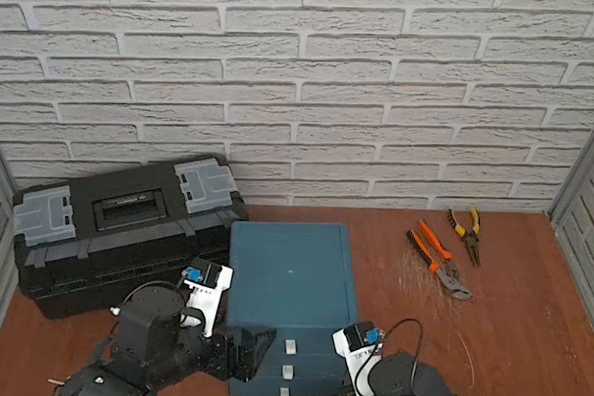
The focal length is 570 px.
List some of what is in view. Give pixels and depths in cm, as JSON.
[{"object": "black plastic toolbox", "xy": [94, 245], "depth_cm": 94.2}, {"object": "yellow handled pliers", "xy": [470, 235], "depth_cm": 118.6}, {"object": "orange handled pliers", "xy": [441, 261], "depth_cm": 114.9}]
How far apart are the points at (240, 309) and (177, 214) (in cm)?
26.1
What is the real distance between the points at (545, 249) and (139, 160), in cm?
86.6
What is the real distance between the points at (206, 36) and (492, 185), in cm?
67.9
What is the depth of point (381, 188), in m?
1.227
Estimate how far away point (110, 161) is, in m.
1.169
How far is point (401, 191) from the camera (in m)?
1.237
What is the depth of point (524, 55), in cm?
99.3
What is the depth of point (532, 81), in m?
1.030
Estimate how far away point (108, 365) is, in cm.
62.7
